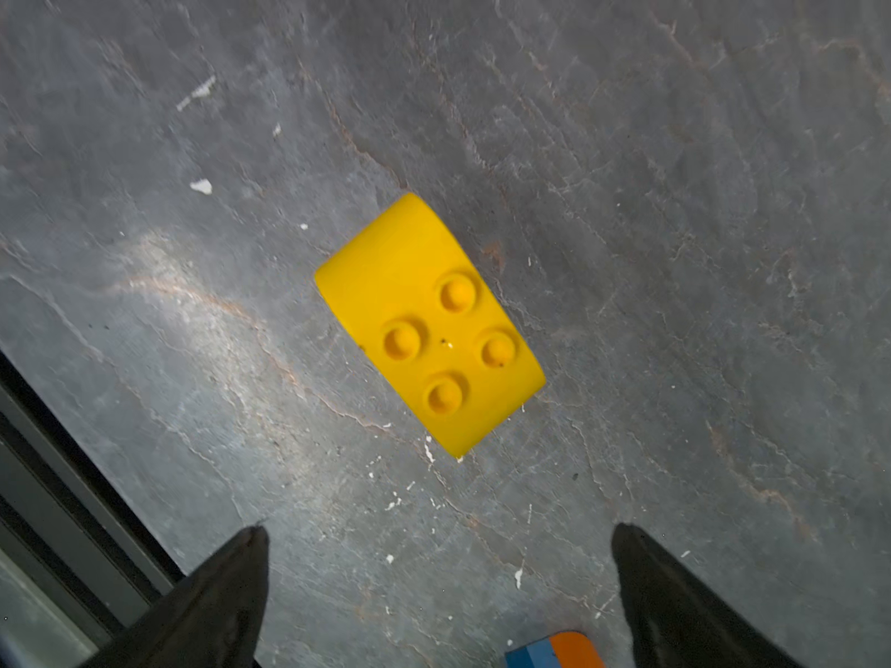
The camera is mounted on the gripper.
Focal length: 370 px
Input: What's the depth to the yellow rounded-top lego brick @ (403, 288)?
Output: Maybe 87 mm.
Input: How far do the fingertips need to slide left or right to match up with the yellow rounded-top lego brick @ (403, 288)?
Output: 10 mm left or so.
